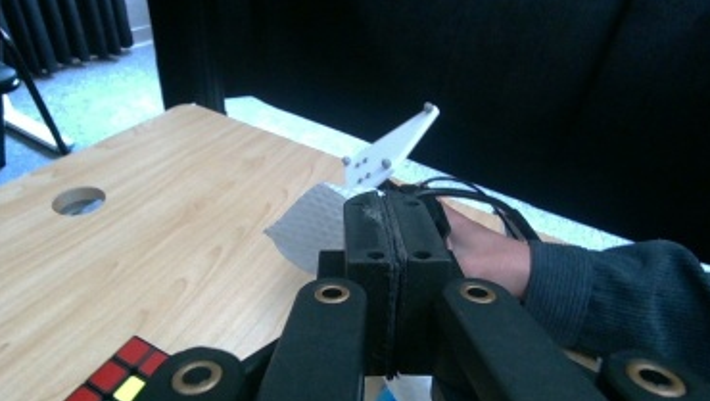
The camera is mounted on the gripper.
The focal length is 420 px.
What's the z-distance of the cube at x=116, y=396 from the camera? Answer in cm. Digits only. 22
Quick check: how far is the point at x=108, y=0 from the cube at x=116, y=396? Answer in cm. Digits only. 239
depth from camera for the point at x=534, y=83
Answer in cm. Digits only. 114
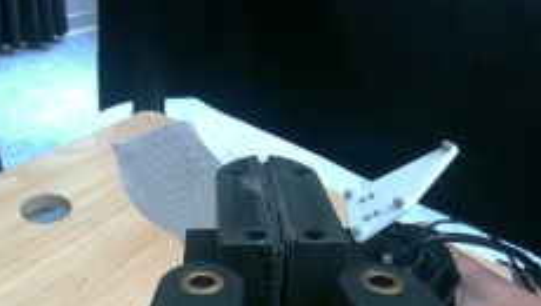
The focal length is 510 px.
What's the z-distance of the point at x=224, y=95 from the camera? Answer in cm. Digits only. 169
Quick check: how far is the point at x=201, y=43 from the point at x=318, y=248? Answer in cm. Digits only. 163
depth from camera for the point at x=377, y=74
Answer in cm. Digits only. 137
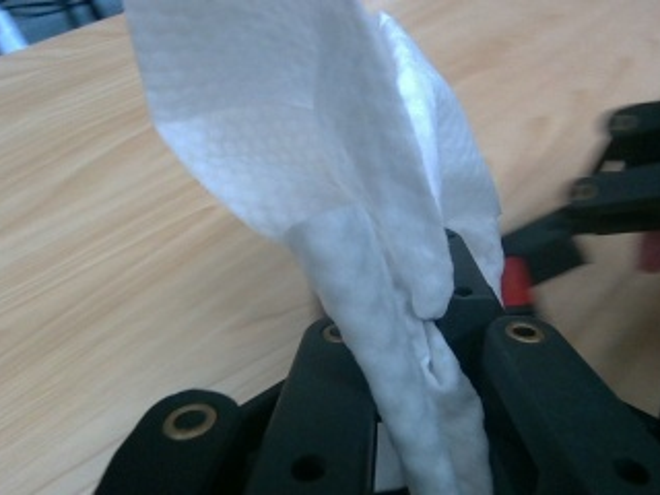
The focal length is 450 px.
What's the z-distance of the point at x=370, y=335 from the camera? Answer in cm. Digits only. 7
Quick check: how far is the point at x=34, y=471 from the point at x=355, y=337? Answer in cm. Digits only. 14
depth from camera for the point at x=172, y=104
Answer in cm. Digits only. 9
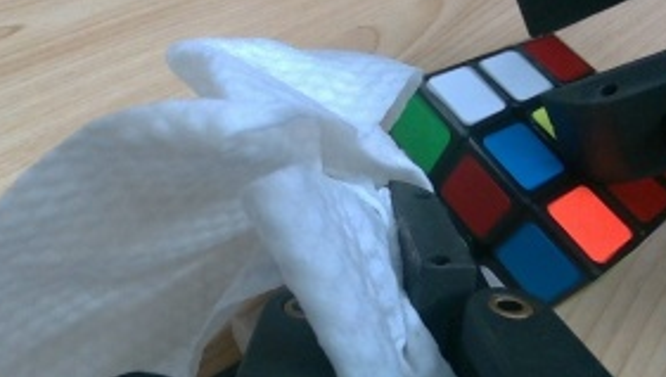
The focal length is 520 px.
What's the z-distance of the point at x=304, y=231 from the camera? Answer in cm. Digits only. 7
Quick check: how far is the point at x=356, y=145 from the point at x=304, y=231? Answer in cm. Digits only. 3
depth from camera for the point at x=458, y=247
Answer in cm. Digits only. 8
